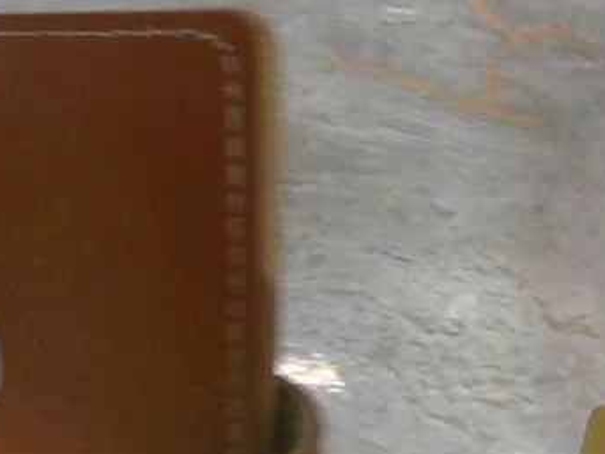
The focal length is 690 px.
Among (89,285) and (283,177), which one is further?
(283,177)

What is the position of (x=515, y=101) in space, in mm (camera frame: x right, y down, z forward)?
(40, -24, 131)

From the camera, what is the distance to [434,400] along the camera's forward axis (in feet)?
0.48

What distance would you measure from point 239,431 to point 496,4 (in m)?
0.09

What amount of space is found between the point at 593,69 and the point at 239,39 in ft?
0.24

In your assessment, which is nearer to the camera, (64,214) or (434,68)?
(64,214)

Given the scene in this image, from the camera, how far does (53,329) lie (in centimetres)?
10.6

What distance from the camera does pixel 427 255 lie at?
0.451 feet

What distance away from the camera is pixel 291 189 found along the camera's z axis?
130 mm

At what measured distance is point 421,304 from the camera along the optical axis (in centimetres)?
14.0

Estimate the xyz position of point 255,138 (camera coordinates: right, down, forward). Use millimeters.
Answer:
(-7, -12, 96)

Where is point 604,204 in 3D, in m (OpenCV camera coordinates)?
(0.059, -0.005, 0.140)

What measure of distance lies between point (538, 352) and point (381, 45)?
0.07 meters

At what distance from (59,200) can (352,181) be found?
5.5 cm

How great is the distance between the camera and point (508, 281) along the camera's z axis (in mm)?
141

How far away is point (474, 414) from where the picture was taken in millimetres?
149

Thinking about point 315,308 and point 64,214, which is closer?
point 64,214

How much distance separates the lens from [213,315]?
101mm

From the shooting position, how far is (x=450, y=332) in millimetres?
143

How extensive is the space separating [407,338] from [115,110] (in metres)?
0.08

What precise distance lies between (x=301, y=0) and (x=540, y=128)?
0.170 ft
